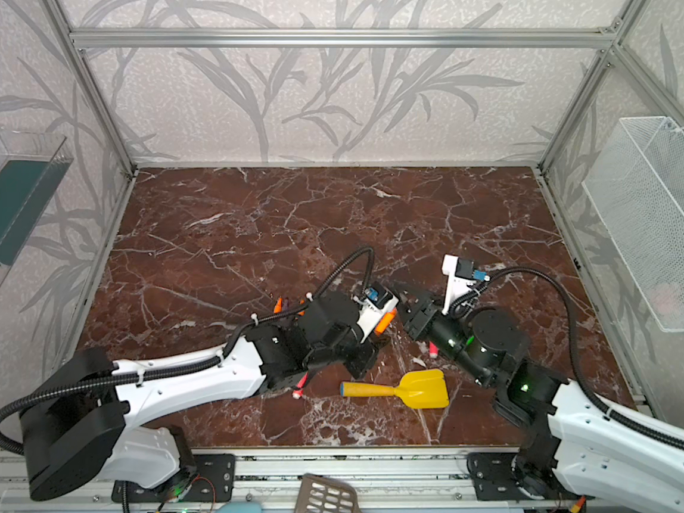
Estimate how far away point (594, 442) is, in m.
0.535
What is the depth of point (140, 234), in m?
1.091
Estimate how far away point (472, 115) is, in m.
1.166
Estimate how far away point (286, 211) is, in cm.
114.2
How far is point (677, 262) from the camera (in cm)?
79.9
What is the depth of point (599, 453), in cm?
60.6
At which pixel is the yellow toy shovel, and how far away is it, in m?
(419, 389), 0.840 m
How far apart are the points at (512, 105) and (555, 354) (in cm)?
61.7
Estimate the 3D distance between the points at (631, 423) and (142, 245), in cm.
98.2
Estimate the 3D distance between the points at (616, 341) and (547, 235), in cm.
27.1
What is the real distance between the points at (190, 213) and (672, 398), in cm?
110.8
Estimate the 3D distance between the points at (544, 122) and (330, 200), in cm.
61.6
